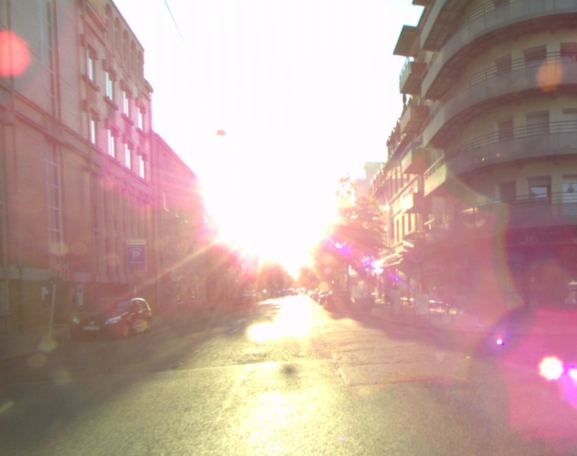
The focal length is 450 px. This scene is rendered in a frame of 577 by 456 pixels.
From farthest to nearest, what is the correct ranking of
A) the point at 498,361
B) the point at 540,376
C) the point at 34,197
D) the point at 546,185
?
the point at 34,197 > the point at 546,185 > the point at 498,361 > the point at 540,376

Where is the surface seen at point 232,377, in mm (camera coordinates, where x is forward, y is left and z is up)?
(8900, 964, -2820)

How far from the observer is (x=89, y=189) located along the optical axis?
2766 centimetres

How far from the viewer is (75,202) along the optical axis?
85.7 ft

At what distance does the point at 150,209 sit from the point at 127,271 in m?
6.57

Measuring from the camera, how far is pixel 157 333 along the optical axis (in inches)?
870

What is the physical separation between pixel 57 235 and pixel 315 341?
15.2 meters

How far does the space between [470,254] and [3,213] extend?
19.1 metres

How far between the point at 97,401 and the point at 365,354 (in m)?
5.41

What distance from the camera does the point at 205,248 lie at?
5534 centimetres

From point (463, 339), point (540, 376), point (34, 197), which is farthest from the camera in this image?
point (34, 197)

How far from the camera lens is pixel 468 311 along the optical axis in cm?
2175

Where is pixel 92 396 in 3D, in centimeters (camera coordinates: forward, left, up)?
(837, 305, -281)

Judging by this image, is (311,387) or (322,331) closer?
(311,387)

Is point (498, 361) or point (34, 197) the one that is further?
point (34, 197)

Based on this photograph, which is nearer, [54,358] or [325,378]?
[325,378]

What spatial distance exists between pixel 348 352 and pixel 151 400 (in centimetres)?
515

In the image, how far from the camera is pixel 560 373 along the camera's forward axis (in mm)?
7007

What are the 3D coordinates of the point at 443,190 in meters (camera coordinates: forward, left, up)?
(25.55, -8.98, 2.30)

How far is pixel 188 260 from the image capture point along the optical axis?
46860mm

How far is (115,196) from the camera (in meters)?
31.6

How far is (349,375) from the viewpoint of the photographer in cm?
812

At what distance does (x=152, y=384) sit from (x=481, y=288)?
16.0 meters
